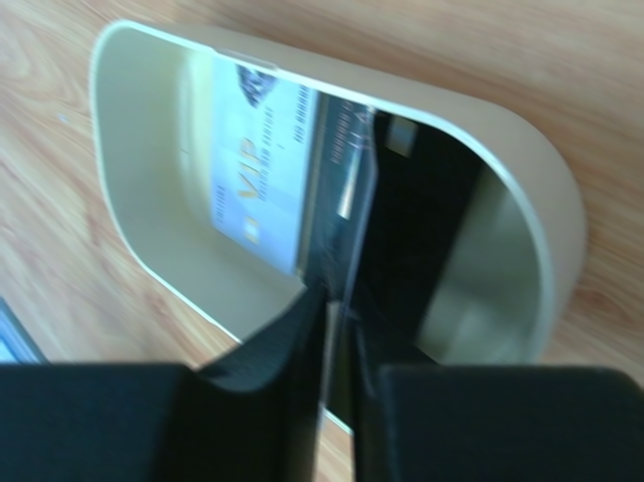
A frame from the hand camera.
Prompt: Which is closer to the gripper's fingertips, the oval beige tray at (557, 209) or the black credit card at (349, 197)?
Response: the black credit card

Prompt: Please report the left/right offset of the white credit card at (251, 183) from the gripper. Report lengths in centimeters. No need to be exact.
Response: left 4 centimeters

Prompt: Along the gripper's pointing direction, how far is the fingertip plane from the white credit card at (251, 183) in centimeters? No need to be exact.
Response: ~5 centimeters

